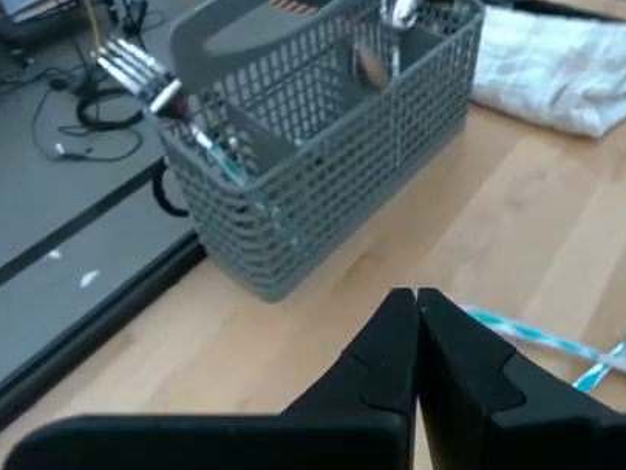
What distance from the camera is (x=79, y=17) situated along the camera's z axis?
2.50m

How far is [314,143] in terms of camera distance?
1.148ft

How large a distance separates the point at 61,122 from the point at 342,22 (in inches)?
75.97

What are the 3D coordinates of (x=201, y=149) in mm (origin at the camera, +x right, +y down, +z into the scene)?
(-78, -61, 370)

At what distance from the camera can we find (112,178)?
5.964ft

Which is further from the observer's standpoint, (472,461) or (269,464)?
(472,461)

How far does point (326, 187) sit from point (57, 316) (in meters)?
1.31

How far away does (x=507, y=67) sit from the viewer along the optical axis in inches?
21.80

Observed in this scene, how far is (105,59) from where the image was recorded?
1.159 feet

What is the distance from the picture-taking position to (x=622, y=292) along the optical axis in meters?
0.38

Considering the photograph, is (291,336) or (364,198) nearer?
(291,336)

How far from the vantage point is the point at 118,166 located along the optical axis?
1.86 meters

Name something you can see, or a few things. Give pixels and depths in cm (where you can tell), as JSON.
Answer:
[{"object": "grey mesh caddy", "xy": [323, 116]}, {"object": "spoon", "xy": [371, 62], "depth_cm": 35.5}]

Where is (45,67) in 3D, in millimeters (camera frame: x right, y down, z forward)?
(-1184, -751, 2368)

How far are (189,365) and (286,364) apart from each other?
0.07 m

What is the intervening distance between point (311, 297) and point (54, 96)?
2.17 m

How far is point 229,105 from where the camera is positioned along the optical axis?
1.255 ft

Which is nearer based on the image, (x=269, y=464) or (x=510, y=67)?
(x=269, y=464)
